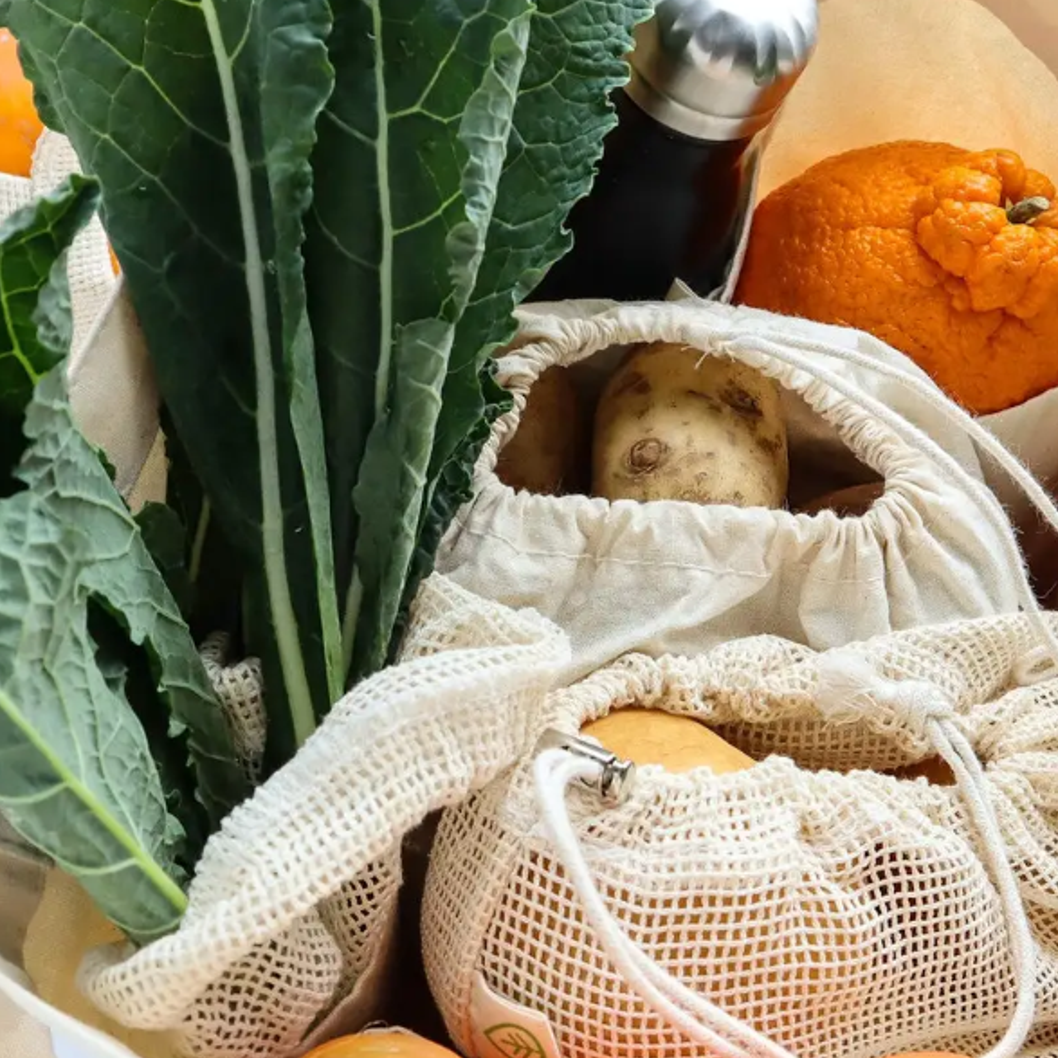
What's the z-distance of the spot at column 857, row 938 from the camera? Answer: 53.9 cm
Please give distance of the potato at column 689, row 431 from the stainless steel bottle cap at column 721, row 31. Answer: 10.5 cm
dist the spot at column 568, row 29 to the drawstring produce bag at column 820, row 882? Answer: 21.4 cm
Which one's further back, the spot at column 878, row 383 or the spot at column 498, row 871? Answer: the spot at column 878, row 383
